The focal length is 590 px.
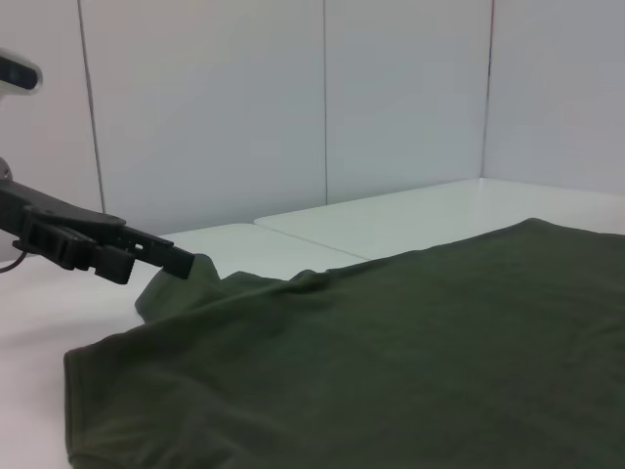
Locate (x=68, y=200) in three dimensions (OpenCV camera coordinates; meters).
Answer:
(-0.350, -0.049, 0.837)

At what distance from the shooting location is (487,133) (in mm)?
1264

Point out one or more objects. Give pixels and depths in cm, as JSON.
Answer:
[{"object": "shirt", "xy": [391, 362], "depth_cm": 44.8}]

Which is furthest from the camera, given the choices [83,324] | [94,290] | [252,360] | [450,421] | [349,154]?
[349,154]

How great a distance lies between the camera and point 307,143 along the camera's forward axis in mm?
1043

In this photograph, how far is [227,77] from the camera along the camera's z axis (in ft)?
3.055

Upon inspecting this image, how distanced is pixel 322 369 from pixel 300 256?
32.2 cm

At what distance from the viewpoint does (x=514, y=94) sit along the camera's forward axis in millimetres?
1193

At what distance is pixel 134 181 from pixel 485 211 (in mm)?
562

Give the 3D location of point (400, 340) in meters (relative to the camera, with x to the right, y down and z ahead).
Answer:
(0.068, 0.086, 0.486)

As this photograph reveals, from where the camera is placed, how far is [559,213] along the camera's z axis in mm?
954

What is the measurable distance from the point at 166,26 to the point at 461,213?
53.7 centimetres

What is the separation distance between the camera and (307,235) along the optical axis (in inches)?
33.37

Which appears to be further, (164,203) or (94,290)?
(164,203)

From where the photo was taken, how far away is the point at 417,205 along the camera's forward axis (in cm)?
104.2

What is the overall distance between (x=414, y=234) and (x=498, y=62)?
54.6 centimetres

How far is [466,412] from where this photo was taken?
0.379 metres

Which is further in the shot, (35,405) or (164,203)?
(164,203)
